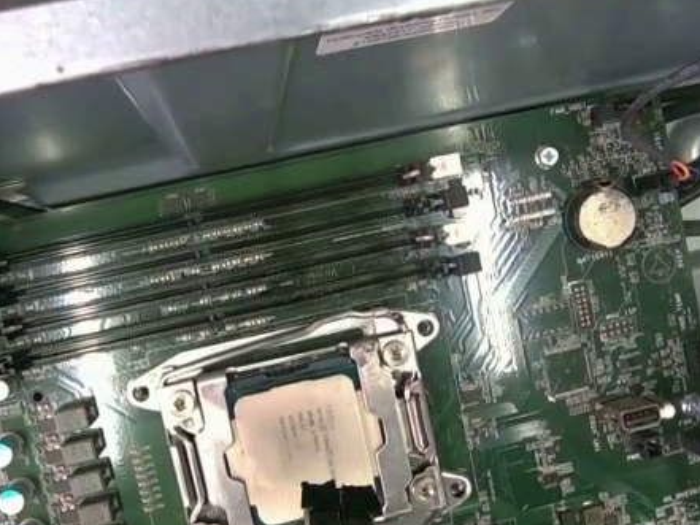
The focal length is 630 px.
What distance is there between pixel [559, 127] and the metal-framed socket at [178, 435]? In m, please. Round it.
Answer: 0.16
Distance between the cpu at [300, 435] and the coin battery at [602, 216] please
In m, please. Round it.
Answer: 0.12
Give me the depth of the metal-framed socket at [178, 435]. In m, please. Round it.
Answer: 0.20
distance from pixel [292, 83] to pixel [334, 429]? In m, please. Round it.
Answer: 0.12
